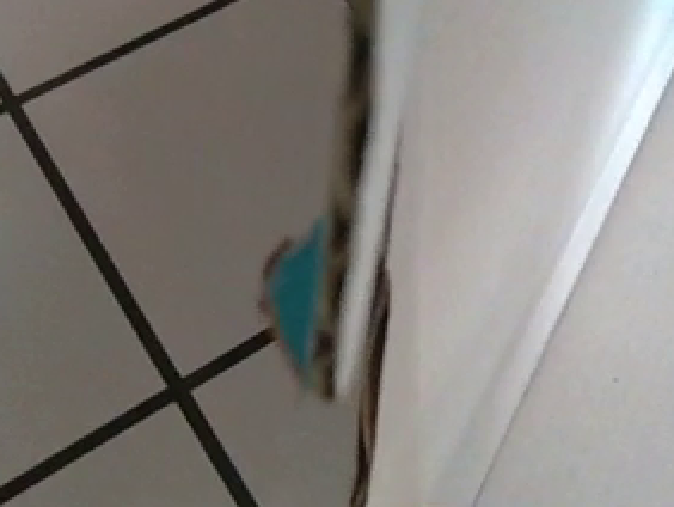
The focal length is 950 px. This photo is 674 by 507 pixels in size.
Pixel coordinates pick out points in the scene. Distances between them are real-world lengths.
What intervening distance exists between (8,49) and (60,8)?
0.065 feet

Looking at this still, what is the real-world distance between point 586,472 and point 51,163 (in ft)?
0.518

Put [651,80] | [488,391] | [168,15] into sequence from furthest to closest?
[168,15] > [651,80] > [488,391]

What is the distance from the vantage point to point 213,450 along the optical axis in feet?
0.713

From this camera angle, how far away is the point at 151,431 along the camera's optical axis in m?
0.220

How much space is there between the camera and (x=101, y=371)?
0.227 m

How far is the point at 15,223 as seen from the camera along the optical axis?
248 millimetres

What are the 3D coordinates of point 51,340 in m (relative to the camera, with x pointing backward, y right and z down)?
(-0.232, -0.068, 0.021)

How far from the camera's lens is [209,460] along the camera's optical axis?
216 mm

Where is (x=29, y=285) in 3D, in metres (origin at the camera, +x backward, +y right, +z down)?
(-0.239, -0.076, 0.008)

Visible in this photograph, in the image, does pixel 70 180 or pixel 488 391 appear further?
pixel 70 180

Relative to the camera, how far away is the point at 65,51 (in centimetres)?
27.5

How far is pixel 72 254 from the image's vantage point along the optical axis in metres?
0.243

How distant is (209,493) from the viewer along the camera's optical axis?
21.3cm

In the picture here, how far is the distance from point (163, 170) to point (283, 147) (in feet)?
0.106

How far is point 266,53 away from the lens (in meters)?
0.271

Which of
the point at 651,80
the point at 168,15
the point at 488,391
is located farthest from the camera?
the point at 168,15

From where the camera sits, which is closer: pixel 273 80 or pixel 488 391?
pixel 488 391

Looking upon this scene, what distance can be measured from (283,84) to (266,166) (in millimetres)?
27

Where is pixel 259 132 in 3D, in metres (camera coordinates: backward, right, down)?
(-0.258, -0.021, -0.033)

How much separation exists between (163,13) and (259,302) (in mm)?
100

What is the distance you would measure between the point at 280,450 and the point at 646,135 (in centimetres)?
12.8

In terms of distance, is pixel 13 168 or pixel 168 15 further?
pixel 168 15
